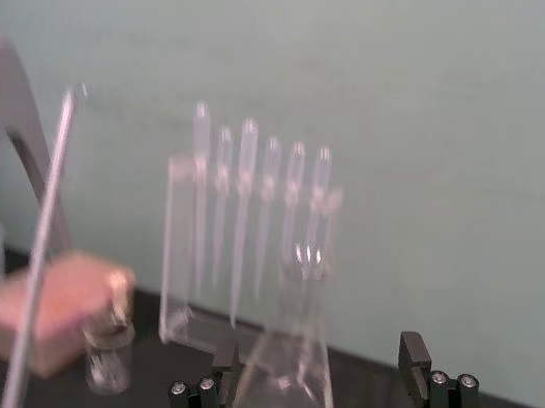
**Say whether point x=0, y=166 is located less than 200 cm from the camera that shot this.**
yes

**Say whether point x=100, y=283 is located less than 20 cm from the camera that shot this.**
no

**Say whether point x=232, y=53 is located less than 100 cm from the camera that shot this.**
yes

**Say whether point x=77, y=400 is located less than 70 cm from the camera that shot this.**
yes

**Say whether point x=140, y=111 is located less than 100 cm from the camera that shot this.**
yes

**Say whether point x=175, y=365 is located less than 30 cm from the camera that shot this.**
no

